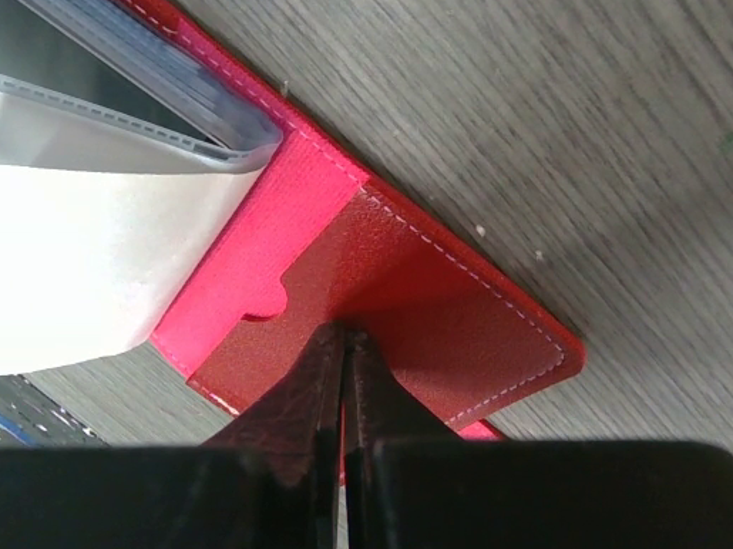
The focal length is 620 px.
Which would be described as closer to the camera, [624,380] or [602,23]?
[602,23]

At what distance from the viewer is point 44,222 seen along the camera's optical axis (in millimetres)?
108

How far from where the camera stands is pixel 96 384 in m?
0.23

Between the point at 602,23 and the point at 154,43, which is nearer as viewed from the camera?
the point at 602,23

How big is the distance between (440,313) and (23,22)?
95mm

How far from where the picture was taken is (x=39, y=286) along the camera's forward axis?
0.400 ft

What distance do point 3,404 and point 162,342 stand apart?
16.6 centimetres

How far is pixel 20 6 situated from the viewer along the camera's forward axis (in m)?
0.10

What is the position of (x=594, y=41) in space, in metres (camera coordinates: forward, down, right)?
(0.087, -0.033, 0.032)

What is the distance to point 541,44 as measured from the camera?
3.53 inches

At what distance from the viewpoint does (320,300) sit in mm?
142

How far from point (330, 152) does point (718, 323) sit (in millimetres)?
76

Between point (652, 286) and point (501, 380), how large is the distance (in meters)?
0.04

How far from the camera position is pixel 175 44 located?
0.11 metres

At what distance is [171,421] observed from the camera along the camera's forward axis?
0.756 feet

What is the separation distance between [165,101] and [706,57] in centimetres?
8.5

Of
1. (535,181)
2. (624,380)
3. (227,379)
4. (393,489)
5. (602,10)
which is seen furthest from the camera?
(227,379)

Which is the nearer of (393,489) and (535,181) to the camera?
(393,489)

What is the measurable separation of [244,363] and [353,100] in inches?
3.51

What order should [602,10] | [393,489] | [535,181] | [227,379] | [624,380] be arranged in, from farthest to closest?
[227,379] > [624,380] > [535,181] > [602,10] > [393,489]

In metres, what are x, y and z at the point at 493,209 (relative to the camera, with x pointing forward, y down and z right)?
(0.112, -0.012, 0.023)

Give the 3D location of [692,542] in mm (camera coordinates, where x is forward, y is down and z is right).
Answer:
(31, 14, 17)

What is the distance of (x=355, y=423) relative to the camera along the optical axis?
0.293 feet
